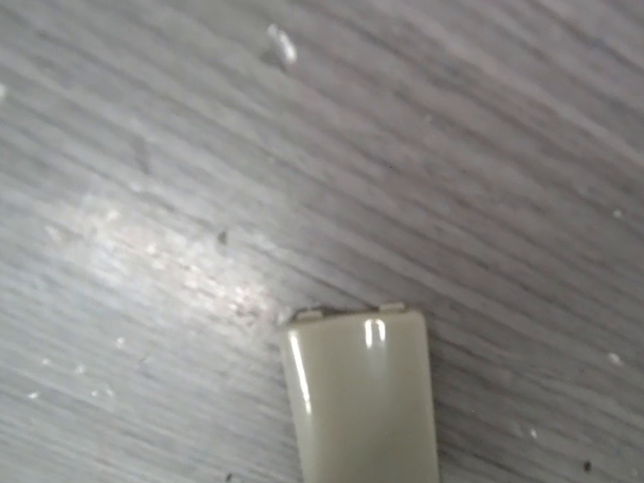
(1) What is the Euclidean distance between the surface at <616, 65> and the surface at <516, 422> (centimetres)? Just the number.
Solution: 5.7
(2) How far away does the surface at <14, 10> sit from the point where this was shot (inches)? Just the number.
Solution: 2.9
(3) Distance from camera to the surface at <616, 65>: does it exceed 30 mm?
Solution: yes
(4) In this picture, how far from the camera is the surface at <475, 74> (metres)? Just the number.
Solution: 0.064
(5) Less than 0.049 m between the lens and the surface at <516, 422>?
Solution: no
